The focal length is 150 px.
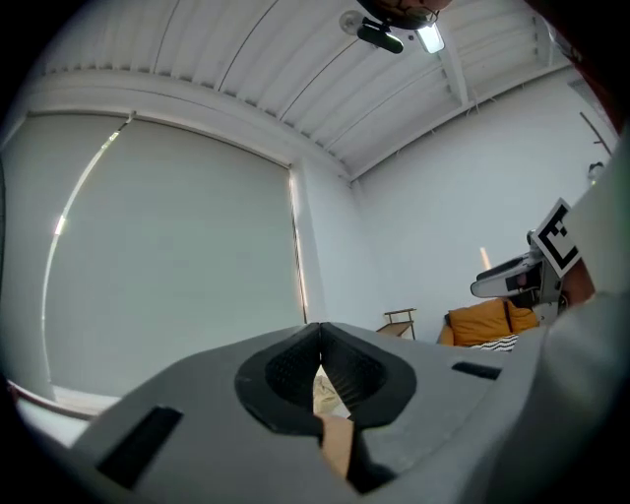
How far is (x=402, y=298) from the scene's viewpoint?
1558mm

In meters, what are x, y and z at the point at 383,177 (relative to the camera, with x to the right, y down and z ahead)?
(0.953, -1.032, 1.883)

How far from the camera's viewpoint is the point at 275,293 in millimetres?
1017

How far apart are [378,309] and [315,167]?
180.9 cm

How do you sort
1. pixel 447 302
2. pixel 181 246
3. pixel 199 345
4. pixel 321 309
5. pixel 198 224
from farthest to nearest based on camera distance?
1. pixel 447 302
2. pixel 321 309
3. pixel 198 224
4. pixel 181 246
5. pixel 199 345

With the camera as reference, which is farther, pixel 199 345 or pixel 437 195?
pixel 437 195

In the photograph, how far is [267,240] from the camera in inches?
44.10

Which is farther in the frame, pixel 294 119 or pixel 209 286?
pixel 294 119

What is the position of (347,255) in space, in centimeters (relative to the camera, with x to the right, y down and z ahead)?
(31.4, 5.3, 144.9)

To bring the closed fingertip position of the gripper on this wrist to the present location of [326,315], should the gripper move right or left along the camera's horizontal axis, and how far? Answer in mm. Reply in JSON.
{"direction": "right", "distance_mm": 64}

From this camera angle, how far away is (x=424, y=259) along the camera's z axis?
4.726ft

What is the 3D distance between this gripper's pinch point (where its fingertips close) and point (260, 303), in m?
0.940

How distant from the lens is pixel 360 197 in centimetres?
210.1

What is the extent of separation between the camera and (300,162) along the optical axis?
1502 mm

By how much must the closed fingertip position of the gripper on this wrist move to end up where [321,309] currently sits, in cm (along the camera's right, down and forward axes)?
(3.0, 38.5, 93.6)

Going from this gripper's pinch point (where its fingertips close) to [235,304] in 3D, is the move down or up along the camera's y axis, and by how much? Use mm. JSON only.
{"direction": "down", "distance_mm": 277}

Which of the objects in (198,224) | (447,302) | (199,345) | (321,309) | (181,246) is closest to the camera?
(199,345)

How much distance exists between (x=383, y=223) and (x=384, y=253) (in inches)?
15.37

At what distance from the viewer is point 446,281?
1.252 m

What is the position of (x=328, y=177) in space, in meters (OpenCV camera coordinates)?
(0.153, -0.927, 1.780)

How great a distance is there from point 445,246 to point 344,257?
44.38 inches

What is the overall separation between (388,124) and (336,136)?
2.338 ft

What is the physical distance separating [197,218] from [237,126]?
0.996 m

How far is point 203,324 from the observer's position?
639 millimetres

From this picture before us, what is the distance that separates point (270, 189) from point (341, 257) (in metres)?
0.925

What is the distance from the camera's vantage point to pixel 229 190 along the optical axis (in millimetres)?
1014

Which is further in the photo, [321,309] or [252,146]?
[252,146]
